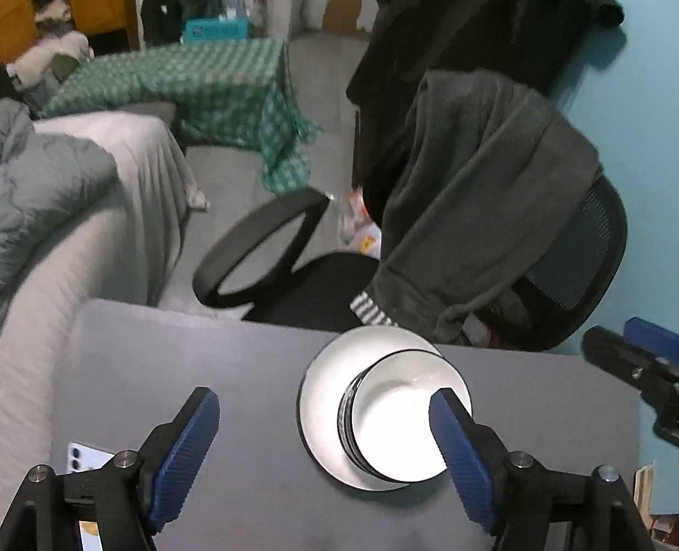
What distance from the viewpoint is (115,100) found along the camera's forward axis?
0.973 meters

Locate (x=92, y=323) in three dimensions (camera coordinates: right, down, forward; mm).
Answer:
(-283, 50, 307)

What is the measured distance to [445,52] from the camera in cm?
67.0

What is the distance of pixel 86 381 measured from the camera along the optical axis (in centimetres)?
27.6

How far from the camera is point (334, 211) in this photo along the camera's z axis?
4.106 feet

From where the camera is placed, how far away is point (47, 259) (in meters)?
0.539

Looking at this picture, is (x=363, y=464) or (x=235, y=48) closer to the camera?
(x=363, y=464)

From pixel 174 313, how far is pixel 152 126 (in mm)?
785

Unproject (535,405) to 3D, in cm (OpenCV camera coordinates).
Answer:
(26.5, 16.6, 36.8)

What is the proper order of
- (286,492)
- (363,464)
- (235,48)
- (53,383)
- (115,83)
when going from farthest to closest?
(235,48) > (115,83) > (53,383) > (286,492) > (363,464)

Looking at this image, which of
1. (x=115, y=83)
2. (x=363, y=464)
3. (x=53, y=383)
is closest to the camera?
(x=363, y=464)

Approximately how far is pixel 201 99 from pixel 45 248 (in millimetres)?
831

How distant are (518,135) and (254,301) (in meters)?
0.496

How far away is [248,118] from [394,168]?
94.3 cm

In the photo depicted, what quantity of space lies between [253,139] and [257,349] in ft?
3.809

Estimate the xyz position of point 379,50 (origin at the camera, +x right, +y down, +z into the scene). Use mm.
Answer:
(120, -642, 790)

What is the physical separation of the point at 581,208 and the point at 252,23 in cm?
170.0

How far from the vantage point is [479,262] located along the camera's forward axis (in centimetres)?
50.4

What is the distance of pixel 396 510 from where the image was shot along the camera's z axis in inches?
11.20

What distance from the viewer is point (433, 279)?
571mm

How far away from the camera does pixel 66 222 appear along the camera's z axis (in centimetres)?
57.7

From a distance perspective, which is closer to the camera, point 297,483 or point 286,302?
point 297,483

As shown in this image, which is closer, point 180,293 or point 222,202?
point 180,293
